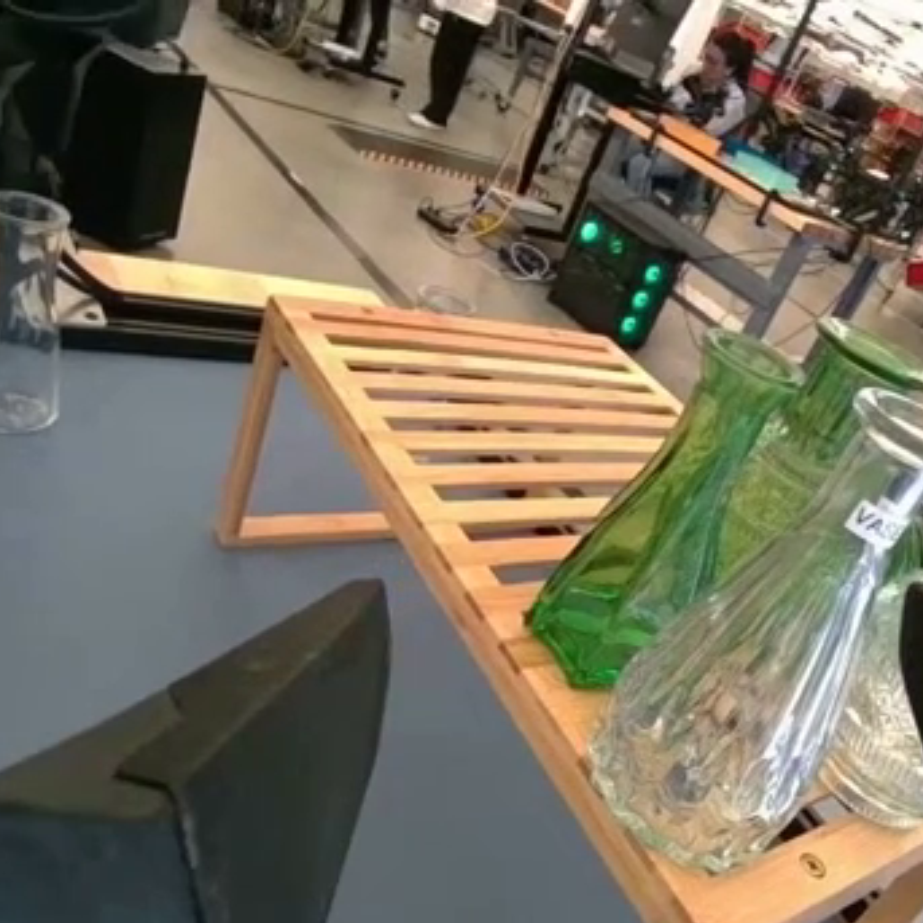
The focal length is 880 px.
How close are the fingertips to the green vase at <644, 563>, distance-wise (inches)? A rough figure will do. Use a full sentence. From the end effector fingertips to the green vase at <644, 563> it is 8 in.
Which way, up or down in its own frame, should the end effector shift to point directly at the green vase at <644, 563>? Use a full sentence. For pointing at the green vase at <644, 563>, the required vertical shift in the gripper's frame is down.
